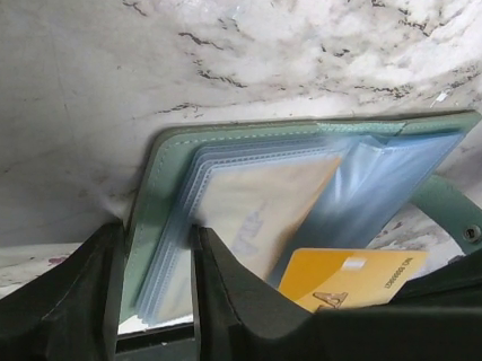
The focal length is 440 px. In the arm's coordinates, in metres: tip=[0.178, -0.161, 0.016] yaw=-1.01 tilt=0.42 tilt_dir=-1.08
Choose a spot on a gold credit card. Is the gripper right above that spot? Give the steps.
Gold credit card: pixel (350, 278)
Where the gripper would land: (156, 235)
Gap right in the picture ~ 0.080 m
Gap up in the picture ~ -0.053 m
Picture right, in the arm's axes = (cos(yaw), sin(yaw)) = (cos(-1.01), sin(-1.01)) = (0.532, -0.847)
Picture up, in the arm's axes = (-sin(yaw), cos(yaw)) = (0.847, 0.532)
Move = gap right * picture right + gap up * picture up = 0.080 * (0.532, -0.847) + (-0.053) * (0.847, 0.532) = (-0.002, -0.096) m
Goal = tip + move = (0.178, -0.161) + (-0.002, -0.096) = (0.176, -0.257) m
Distance to move = sqrt((-0.002)**2 + (-0.096)**2) = 0.096 m
Lined up (within 0.02 m)? 0.096 >= 0.02, so no
